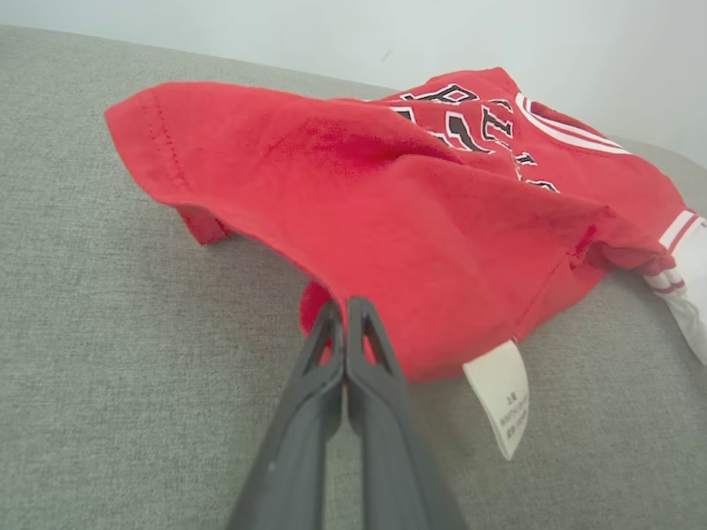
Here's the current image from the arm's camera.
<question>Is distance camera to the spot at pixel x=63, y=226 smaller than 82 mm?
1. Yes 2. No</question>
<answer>2</answer>
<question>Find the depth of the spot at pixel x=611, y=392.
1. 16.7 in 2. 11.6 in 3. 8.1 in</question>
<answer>3</answer>
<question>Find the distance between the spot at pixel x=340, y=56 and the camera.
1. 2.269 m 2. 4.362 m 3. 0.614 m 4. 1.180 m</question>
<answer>3</answer>
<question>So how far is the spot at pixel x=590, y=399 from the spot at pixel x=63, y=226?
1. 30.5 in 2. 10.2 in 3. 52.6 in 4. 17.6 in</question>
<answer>2</answer>
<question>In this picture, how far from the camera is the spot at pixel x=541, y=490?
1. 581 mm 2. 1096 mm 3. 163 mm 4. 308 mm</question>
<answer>3</answer>
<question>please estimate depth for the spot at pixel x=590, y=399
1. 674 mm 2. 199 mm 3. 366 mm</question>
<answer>2</answer>
